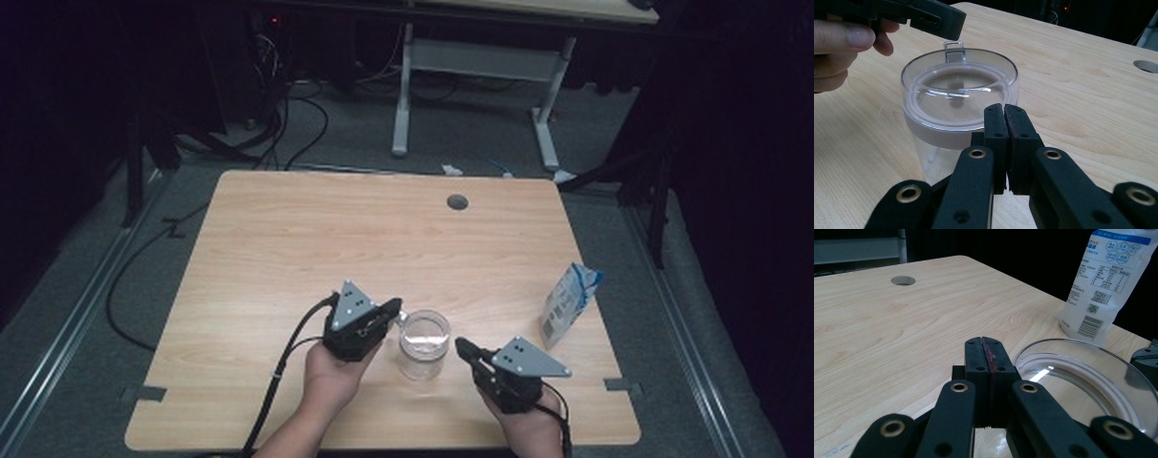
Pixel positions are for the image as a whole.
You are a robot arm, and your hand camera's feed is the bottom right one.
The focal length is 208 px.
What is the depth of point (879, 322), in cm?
31.1
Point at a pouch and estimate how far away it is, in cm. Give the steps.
Position in the image: (1109, 281)
Endpoints: (1081, 263), (1131, 291)
Size in pixels = sqrt((1131 - 1081)^2 + (291 - 263)^2) = 57 px
Real size ≈ 7.4 cm
Distance from the camera = focal length * real size / size in pixels = 208 * 7.4 / 57 = 27.0 cm
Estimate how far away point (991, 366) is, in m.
0.084
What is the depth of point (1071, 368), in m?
0.138
